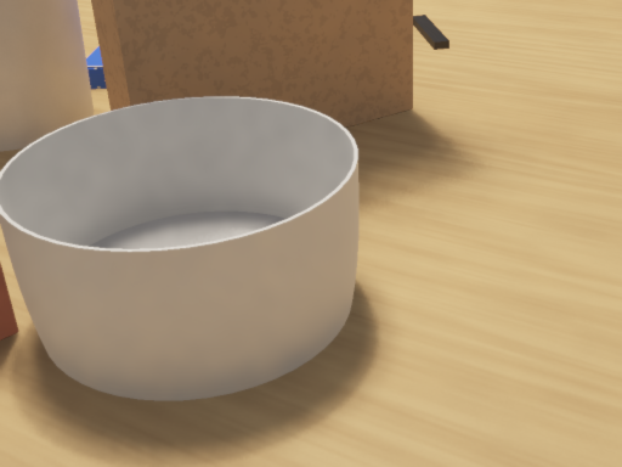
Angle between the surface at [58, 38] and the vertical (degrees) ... 2
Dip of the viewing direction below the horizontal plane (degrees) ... 29
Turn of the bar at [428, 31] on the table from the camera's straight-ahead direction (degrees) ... 6
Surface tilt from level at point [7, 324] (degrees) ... 90
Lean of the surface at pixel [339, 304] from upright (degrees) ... 7
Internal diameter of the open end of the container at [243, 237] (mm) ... 123
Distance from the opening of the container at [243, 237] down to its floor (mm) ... 51
